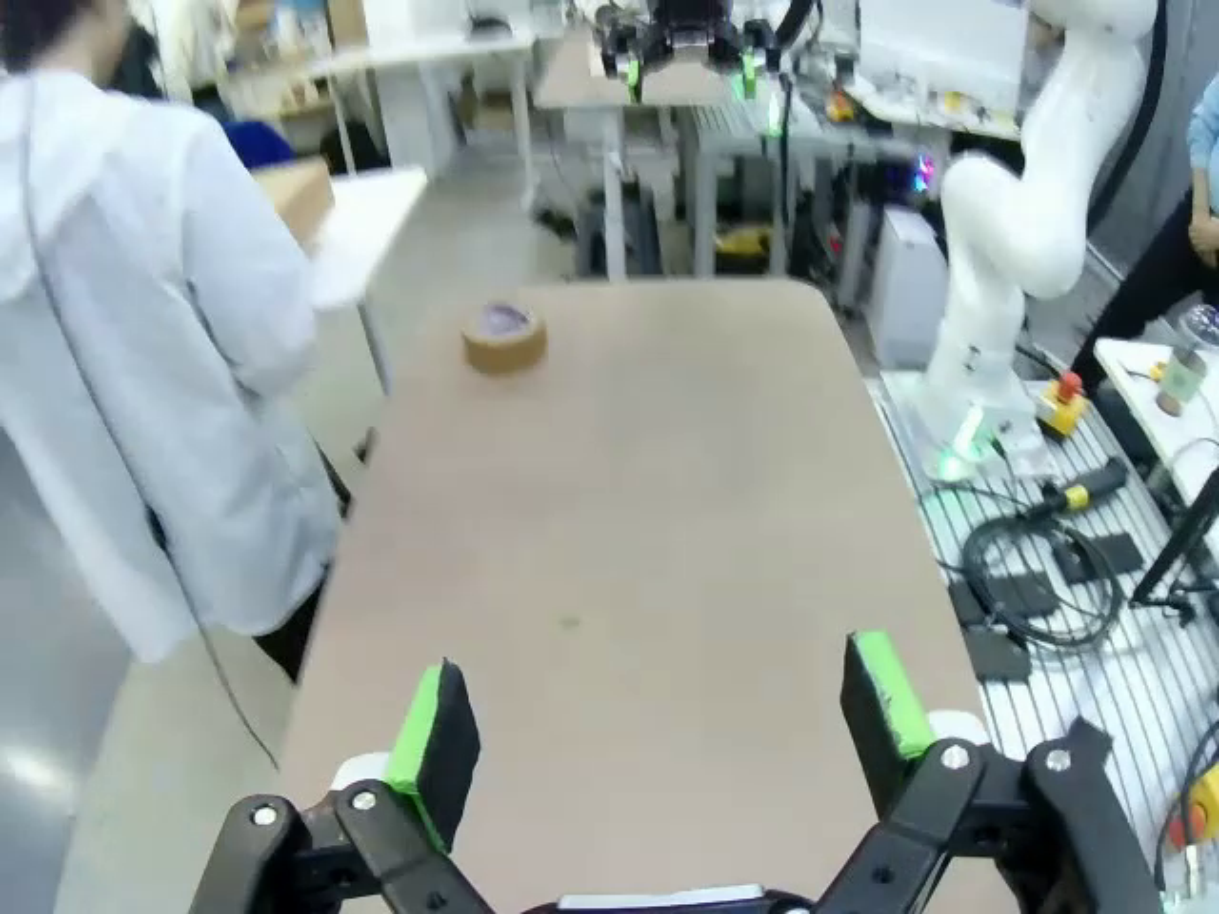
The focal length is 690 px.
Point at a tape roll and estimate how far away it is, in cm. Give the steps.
Position in the image: (505, 337)
Edge pixels: (465, 338), (545, 338)
Span in pixels = 545 - 465 = 80 px
Real span ~ 10.0 cm
Distance = focal length * real span / span in pixels = 690 * 10.0 / 80 = 86.2 cm
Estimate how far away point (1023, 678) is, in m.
0.661
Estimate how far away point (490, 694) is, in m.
0.549
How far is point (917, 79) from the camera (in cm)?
194.0
